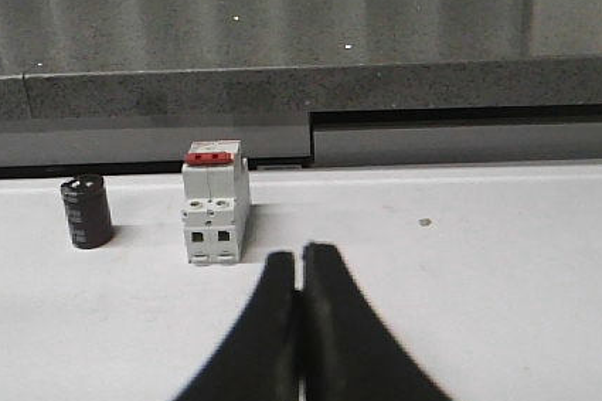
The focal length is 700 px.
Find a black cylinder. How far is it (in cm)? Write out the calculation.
Position in the image: (84, 194)
Endpoints: (79, 175), (95, 247)
Size in the image = sqrt((95 - 79)^2 + (247 - 175)^2) = 74 px
Real size: about 5.3 cm
Depth = focal length * real size / size in the image = 700 * 5.3 / 74 = 50.1 cm
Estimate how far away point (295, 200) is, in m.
0.543
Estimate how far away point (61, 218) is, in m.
0.538
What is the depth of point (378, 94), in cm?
54.8
